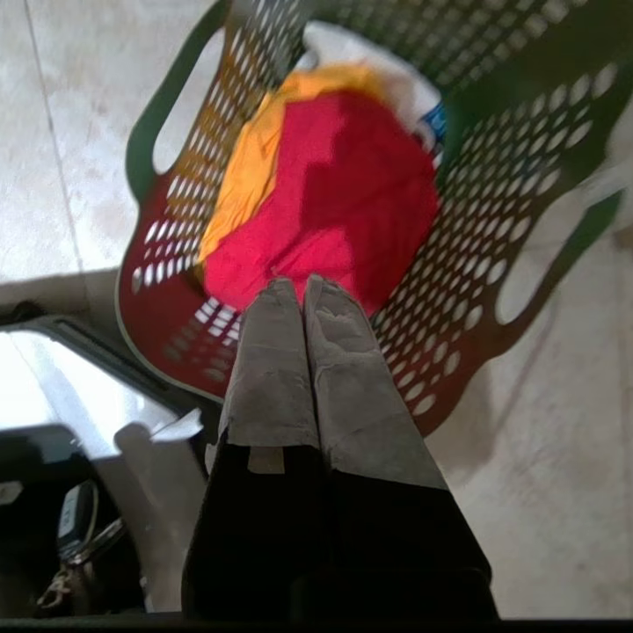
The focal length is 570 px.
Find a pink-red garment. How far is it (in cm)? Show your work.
Position in the image: (339, 225)
Edges: (274, 188), (411, 259)
Apparent size = sqrt((411 - 274)^2 + (259 - 188)^2) = 154 px
Physical size ≈ 17.5 cm
Depth = focal length * physical size / apparent size = 570 * 17.5 / 154 = 64.8 cm
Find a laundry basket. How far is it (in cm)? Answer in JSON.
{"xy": [530, 62], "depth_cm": 47.3}
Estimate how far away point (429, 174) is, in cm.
62.2
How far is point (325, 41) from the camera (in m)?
0.608
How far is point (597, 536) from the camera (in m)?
0.774
